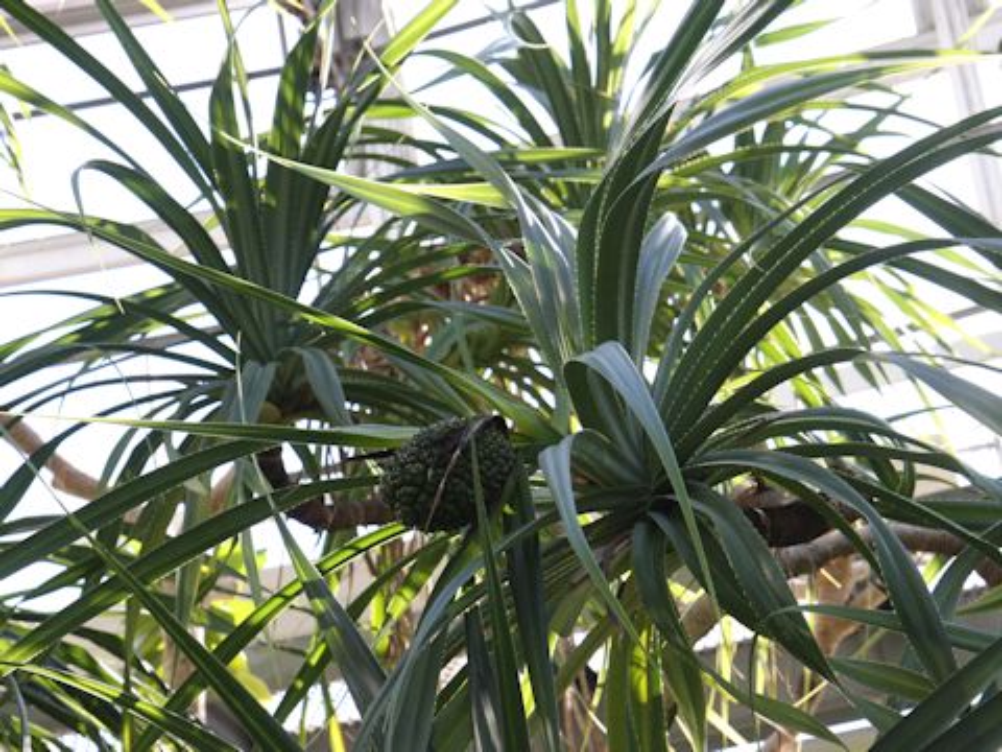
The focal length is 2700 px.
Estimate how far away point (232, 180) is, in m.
4.88
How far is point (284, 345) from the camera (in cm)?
490.6
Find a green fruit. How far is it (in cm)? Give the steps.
Position in the image: (447, 473)
Edges: (391, 506), (506, 437)
Size in pixels = √((506 − 391)² + (506 − 437)²) = 134 px
True size ≈ 18.5 cm
Depth = focal length × true size / size in pixels = 2700 × 18.5 / 134 = 372.8 cm
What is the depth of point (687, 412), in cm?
391.1
